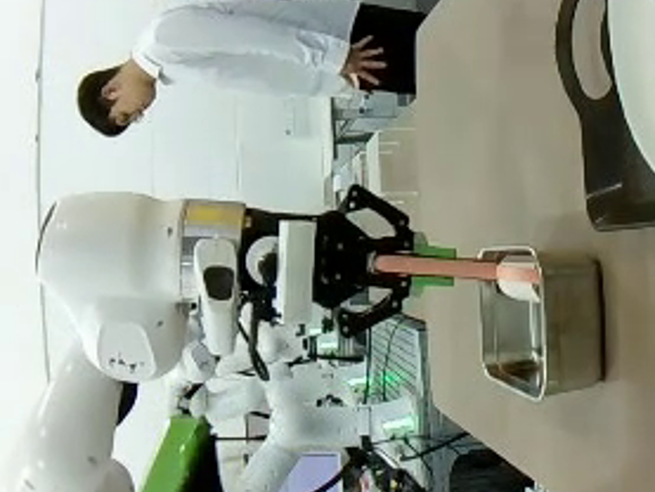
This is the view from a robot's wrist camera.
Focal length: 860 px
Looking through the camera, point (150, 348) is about 0.745 m away.
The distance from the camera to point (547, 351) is 0.647 m.
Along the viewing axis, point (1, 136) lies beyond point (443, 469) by 2.013 m.
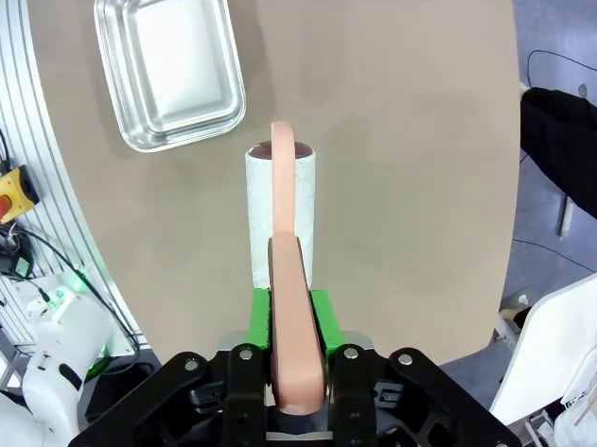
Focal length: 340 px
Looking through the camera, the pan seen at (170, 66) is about 0.327 m away.
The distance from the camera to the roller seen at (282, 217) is 0.188 m.
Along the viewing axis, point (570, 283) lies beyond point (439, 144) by 1.372 m.
